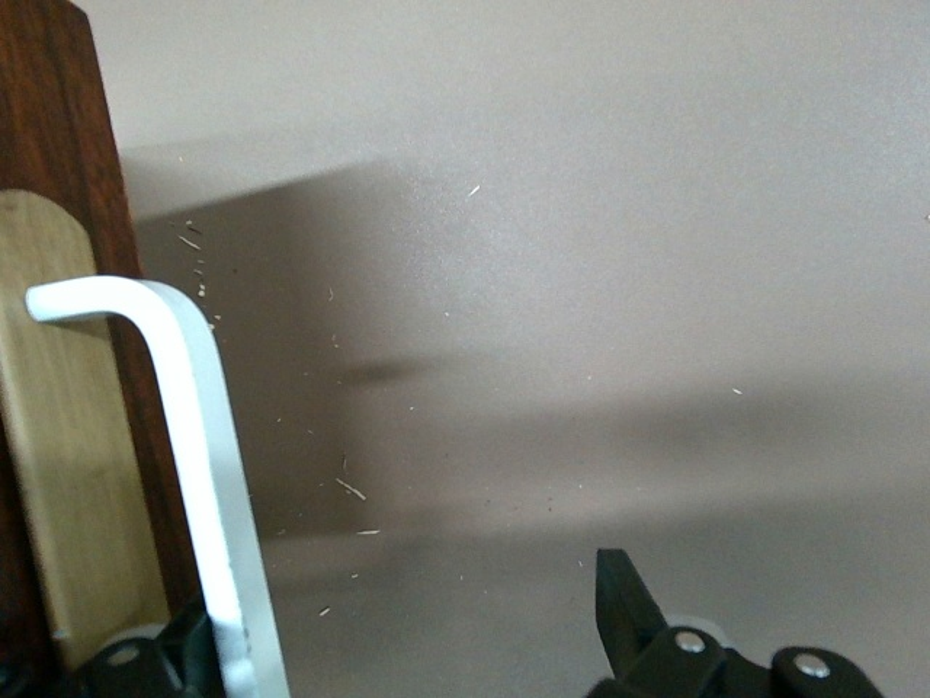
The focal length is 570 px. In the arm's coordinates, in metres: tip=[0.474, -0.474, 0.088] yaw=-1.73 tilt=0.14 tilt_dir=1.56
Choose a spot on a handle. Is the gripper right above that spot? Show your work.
Handle: at (204, 466)
Spot straight below the gripper: (478, 464)
Offset right in the picture ≈ -0.035 m
Offset up in the picture ≈ 0.046 m
Picture right, in the arm's axes = (cos(yaw), sin(yaw)) = (cos(-1.73), sin(-1.73)) = (-0.159, -0.987)
Picture up, in the arm's axes = (-sin(yaw), cos(yaw)) = (0.987, -0.159)
Move = offset right · picture right + offset up · picture up = -0.035 · (-0.159, -0.987) + 0.046 · (0.987, -0.159) = (0.051, 0.027) m
Goal = tip + move = (0.474, -0.474) + (0.051, 0.027) = (0.525, -0.447) m
Distance to move = √(0.051² + 0.027²) = 0.058 m
Lined up (within 0.02 m)? 0.058 ≥ 0.02, so no
